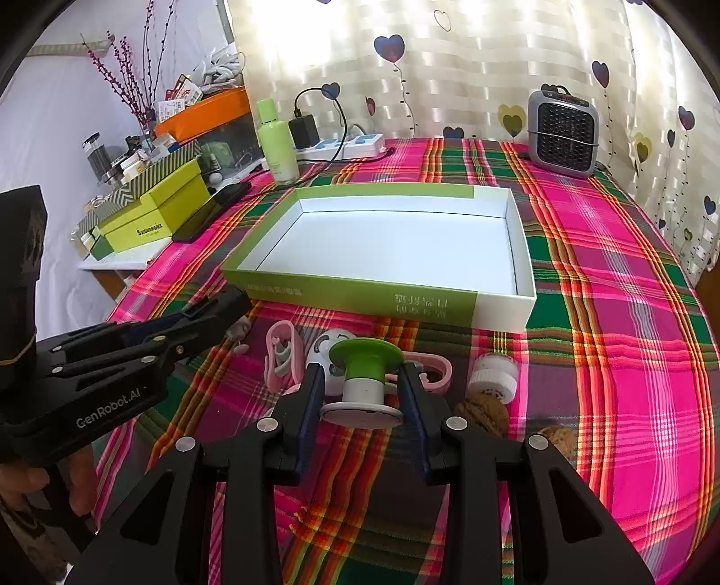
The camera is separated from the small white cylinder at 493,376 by 4.9in.
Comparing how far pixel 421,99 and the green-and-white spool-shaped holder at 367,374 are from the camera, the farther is pixel 421,99.
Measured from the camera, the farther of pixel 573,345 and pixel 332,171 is pixel 332,171.
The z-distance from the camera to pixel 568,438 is 3.6in.
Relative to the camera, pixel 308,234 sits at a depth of 11.4in.
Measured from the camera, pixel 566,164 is 11.4in away.
